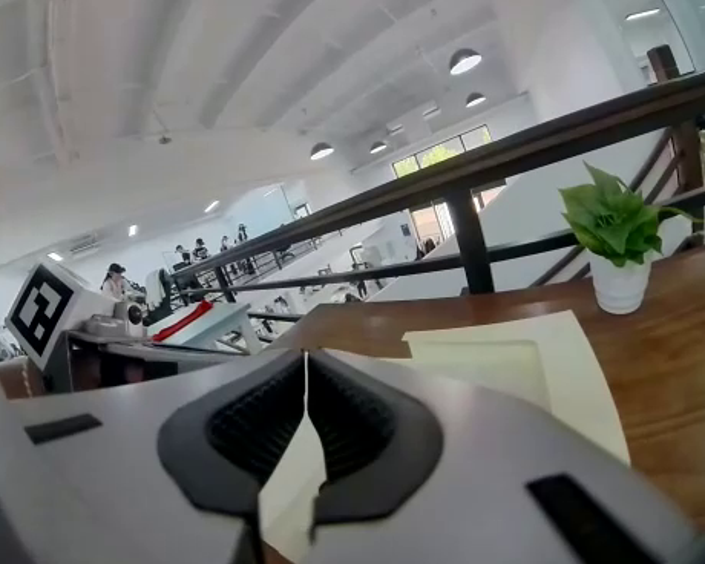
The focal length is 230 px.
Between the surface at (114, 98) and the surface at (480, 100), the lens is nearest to the surface at (114, 98).
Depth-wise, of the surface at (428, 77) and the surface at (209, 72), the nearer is the surface at (209, 72).
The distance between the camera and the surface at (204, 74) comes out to 2.0 meters.
